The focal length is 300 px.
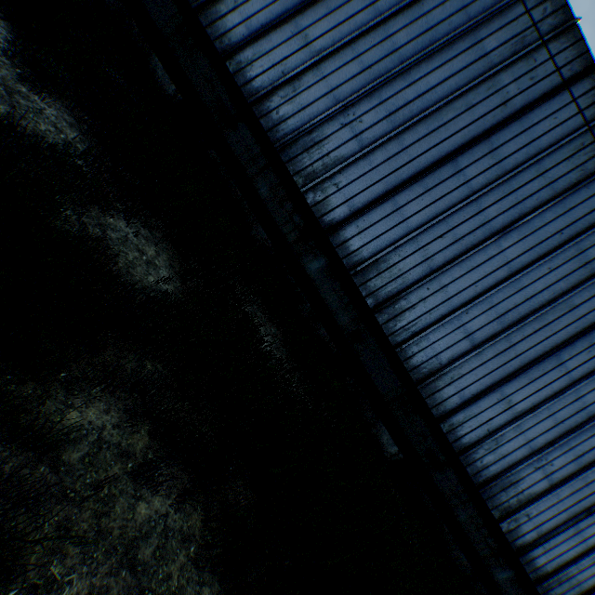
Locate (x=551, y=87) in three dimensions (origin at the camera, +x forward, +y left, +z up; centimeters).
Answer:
(905, -774, 638)

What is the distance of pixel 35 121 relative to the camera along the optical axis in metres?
3.90

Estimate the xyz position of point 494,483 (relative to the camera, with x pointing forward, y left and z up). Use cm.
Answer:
(1020, -674, -639)

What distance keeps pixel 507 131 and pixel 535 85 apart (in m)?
1.57

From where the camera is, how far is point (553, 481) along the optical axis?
10.3 meters

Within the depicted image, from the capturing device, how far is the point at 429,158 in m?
9.09

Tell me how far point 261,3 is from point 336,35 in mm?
2283

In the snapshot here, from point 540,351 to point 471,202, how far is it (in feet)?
17.9

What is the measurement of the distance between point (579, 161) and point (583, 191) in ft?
3.13

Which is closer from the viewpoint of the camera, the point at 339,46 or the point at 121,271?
the point at 121,271

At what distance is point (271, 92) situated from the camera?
870 centimetres

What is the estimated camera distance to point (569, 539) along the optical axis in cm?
1054

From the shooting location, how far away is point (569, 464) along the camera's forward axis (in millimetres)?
10266

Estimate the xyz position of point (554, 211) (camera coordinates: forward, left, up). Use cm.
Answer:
(941, -813, 272)

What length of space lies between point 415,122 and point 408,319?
19.7 feet

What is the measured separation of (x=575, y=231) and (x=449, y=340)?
529 cm

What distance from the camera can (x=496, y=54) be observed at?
29.2 feet

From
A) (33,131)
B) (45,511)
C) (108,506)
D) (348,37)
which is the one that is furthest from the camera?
(348,37)

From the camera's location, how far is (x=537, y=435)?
10.1 metres

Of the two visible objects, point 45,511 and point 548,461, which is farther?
point 548,461

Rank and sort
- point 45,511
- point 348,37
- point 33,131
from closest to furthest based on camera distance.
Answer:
point 45,511 < point 33,131 < point 348,37

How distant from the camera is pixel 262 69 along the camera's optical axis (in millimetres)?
8633

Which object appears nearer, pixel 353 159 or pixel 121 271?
pixel 121 271
